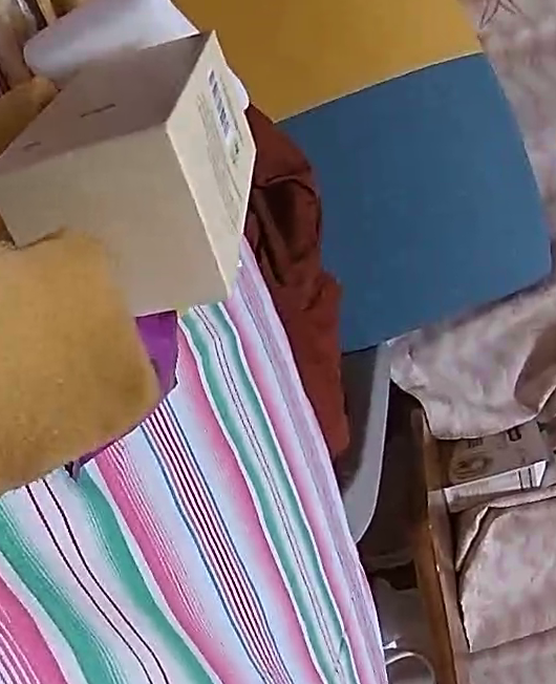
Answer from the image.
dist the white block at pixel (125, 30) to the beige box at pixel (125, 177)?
100 millimeters.
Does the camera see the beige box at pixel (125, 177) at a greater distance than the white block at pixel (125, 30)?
No.
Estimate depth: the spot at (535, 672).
1333 millimeters.
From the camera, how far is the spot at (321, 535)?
442 millimeters.
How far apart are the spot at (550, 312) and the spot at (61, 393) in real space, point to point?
1168 millimeters.
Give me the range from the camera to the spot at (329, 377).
679 millimeters.
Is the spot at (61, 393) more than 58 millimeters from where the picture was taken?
Yes.
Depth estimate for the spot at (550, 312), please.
1143 millimeters.
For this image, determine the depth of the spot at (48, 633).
164 millimeters.
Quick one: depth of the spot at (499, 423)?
1211 millimeters.
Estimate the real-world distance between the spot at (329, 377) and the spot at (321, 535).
257 millimeters.
